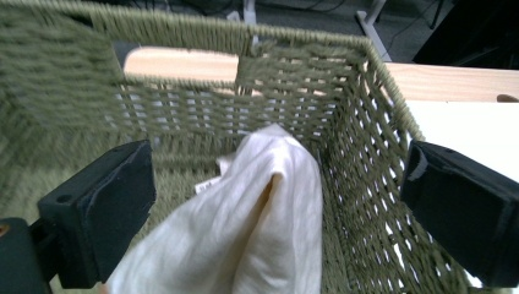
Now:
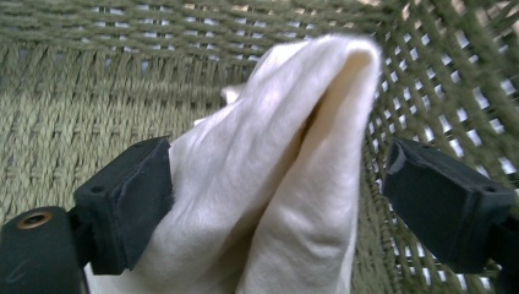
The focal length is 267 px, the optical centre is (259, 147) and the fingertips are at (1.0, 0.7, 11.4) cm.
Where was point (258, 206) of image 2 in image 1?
[235, 254]
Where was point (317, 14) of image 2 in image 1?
[286, 102]
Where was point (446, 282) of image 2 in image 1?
out of view
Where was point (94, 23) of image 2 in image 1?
[121, 114]
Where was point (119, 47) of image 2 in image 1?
[138, 128]
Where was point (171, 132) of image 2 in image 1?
[177, 195]
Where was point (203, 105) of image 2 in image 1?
[202, 171]
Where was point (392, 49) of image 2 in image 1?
[343, 126]
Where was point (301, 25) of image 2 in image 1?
[275, 109]
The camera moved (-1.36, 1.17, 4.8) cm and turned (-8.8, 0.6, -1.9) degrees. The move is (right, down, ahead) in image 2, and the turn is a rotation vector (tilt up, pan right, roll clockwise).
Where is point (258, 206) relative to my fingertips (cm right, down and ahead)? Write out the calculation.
Match in image 1: (235, 254)
Lens distortion: small
Corrected for the turn = (235, 254) rotated by (8.8, -0.6, 1.9) degrees = (231, 208)
Shift in x = 231 − 258 = -27 px
Pixels from centre = 231 − 259 = -28 px
Depth = (focal length × move right − pixels from centre × move ahead) ÷ shift = (267 × (-1.36) − (-28) × 4.8) ÷ (-27) = (-363.12 − (-134.4)) ÷ (-27) = -228.72 ÷ (-27) = 8.5 cm
Right of the camera = (x − centre x) × depth ÷ focal length = (258 − 259) × 8.5 ÷ 267 = 0.0 cm
Down from the camera = (y − centre y) × depth ÷ focal length = (206 − 147) × 8.5 ÷ 267 = 1.9 cm
From the fingertips = (right, down, depth) − fingertips = (0.0, 1.9, 8.5) − (1.0, 0.7, 11.4) = (-1.0, 1.2, -2.9) cm
Between the fingers? maybe
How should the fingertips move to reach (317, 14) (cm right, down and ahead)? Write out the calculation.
Match in image 1: (286, 102)
Lens distortion: small
Corrected for the turn = (286, 102) rotated by (8.8, -0.6, 1.9) degrees = (286, 59)
Shift in y = 59 − 14 = 45 px
Pixels from centre = 59 − 147 = -88 px
Depth = (focal length × move down − pixels from centre × move ahead) ÷ shift = (267 × 1.17 − (-88) × 4.8) ÷ 45 = (312.39 − (-422.4)) ÷ 45 = 734.79 ÷ 45 = 16.3 cm
Right of the camera = (x − centre x) × depth ÷ focal length = (317 − 259) × 16.3 ÷ 267 = 3.5 cm
Down from the camera = (y − centre y) × depth ÷ focal length = (14 − 147) × 16.3 ÷ 267 = -8.1 cm
From the fingertips = (right, down, depth) − fingertips = (3.5, -8.1, 16.3) − (1.0, 0.7, 11.4) = (2.5, -8.8, 4.9) cm
Between the fingers? no
